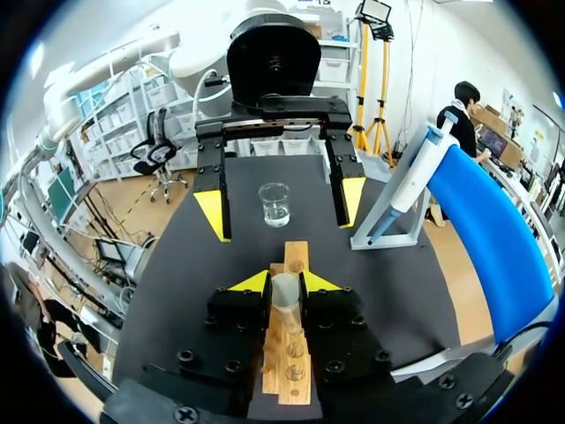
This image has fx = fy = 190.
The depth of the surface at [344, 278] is 0.319 m.
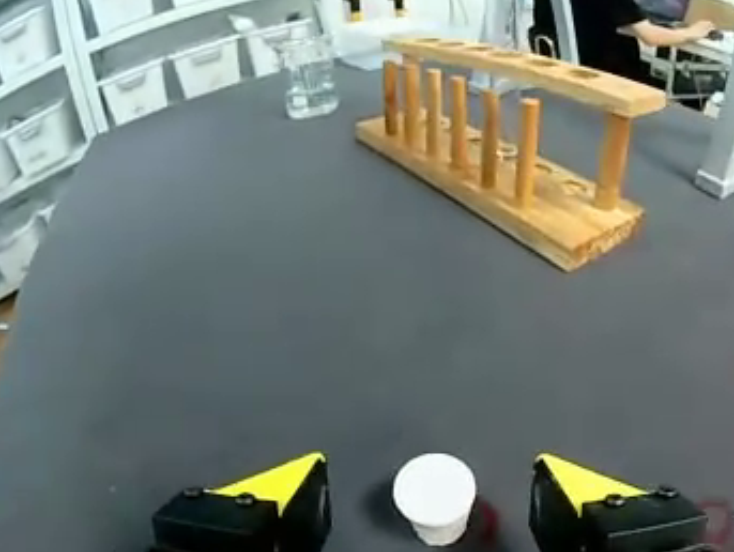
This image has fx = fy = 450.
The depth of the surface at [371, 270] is 0.231 m.
